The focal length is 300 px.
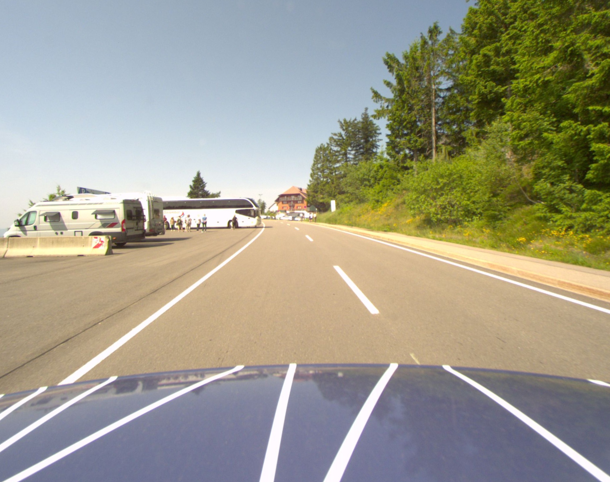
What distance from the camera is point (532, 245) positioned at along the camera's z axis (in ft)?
36.9

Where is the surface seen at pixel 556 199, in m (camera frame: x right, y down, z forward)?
(9.10, -1.55, 11.14)

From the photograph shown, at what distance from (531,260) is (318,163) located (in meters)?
68.1

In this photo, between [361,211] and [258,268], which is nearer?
[258,268]

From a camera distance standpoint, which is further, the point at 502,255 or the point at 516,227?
the point at 516,227

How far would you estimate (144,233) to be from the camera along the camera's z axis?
15918 mm

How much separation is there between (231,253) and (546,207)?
42.3ft

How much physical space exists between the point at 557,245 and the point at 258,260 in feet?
34.4

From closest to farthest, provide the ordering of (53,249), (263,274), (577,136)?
1. (263,274)
2. (577,136)
3. (53,249)

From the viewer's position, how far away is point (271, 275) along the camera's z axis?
26.7 feet

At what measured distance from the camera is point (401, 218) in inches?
959

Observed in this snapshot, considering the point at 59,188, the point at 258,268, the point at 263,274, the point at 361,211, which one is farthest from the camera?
the point at 361,211

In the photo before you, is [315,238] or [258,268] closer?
[258,268]

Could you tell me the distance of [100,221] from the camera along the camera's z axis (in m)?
14.0

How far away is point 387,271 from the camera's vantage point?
8.36 metres

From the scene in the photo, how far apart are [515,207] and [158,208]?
20.2 metres

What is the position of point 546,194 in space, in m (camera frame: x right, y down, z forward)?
(9.45, -1.86, 12.03)

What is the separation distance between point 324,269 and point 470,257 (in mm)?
4904

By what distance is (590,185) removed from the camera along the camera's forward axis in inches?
455

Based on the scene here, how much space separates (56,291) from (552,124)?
16.8 meters

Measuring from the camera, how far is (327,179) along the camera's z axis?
70.9 meters

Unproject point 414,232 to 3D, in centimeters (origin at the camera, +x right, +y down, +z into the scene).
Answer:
(663, -57, 1863)

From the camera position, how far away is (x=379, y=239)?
17252mm
